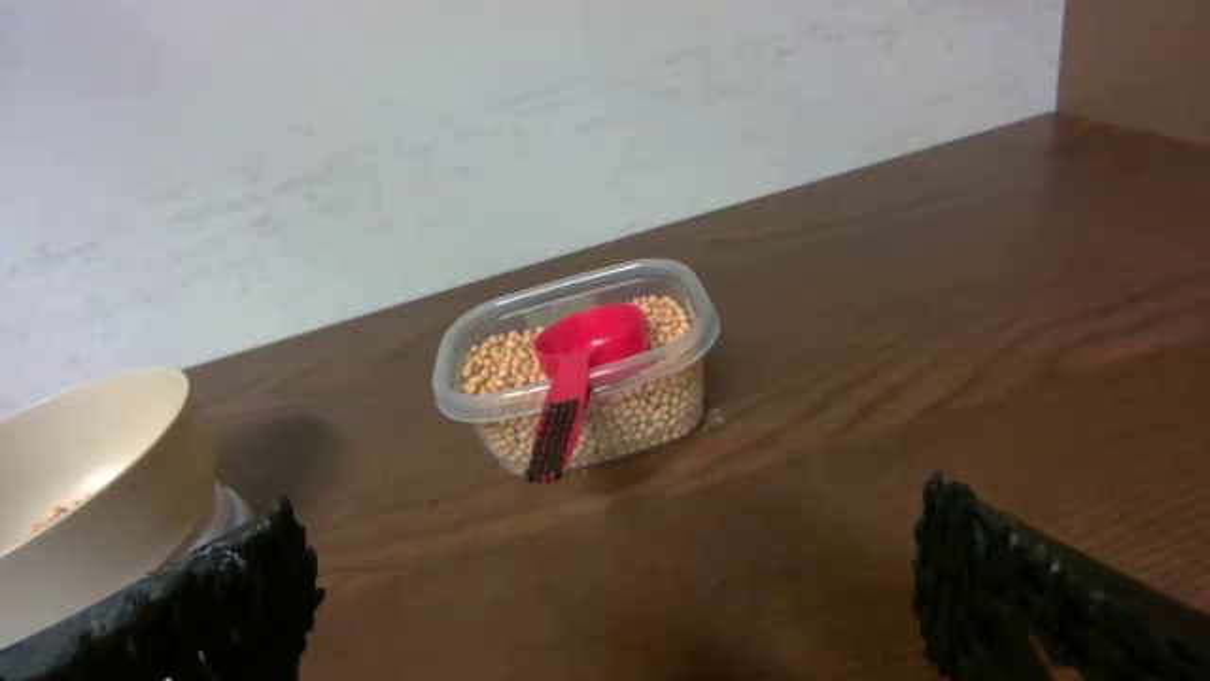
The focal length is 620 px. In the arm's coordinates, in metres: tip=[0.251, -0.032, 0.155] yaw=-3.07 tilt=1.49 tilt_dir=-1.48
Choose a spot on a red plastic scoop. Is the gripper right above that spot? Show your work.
Red plastic scoop: pixel (598, 337)
Going straight down, the gripper lands: below the picture
Error right in the picture ≈ -0.027 m
Error up in the picture ≈ 0.241 m
Picture right, in the arm's axes = (cos(yaw), sin(yaw)) = (cos(-3.07), sin(-3.07)) = (-0.997, -0.072)
Picture up, in the arm's axes = (-sin(yaw), cos(yaw)) = (0.072, -0.997)
Move = error right × picture right + error up × picture up = -0.027 × (-0.997, -0.072) + 0.241 × (0.072, -0.997) = (0.044, -0.238) m
Target = tip + move = (0.251, -0.032) + (0.044, -0.238) = (0.295, -0.270) m
Distance to move = √(0.044² + (-0.238)²) = 0.242 m
Lined up (within 0.02 m)? 0.242 ≥ 0.02, so no
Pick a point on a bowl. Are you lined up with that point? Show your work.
Bowl: pixel (106, 451)
Going straight down, the gripper lands: below the picture
Error right in the picture ≈ -0.338 m
Error up in the picture ≈ 0.223 m
Picture right, in the arm's axes = (cos(yaw), sin(yaw)) = (cos(-3.07), sin(-3.07)) = (-0.997, -0.072)
Picture up, in the arm's axes = (-sin(yaw), cos(yaw)) = (0.072, -0.997)
Move = error right × picture right + error up × picture up = -0.338 × (-0.997, -0.072) + 0.223 × (0.072, -0.997) = (0.353, -0.198) m
Target = tip + move = (0.251, -0.032) + (0.353, -0.198) = (0.604, -0.230) m
Distance to move = √(0.353² + (-0.198)²) = 0.405 m
Lined up (within 0.02 m)? 0.405 ≥ 0.02, so no
